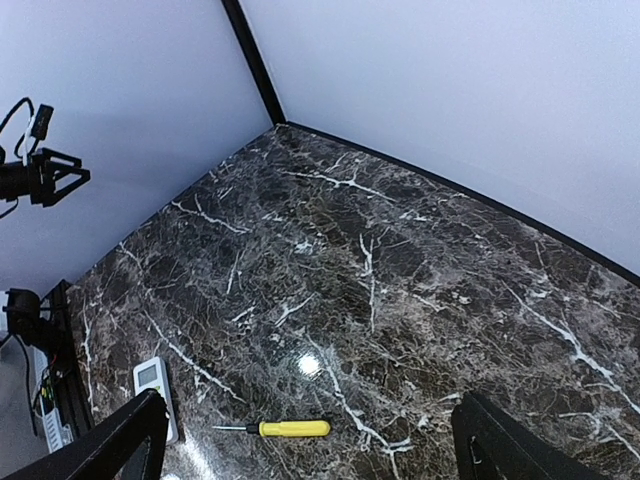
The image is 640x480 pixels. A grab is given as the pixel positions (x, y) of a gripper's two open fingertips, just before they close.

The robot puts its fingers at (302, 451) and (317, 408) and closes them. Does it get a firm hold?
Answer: Yes

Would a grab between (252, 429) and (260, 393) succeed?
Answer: No

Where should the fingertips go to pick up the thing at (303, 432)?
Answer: [[284, 445], [286, 416]]

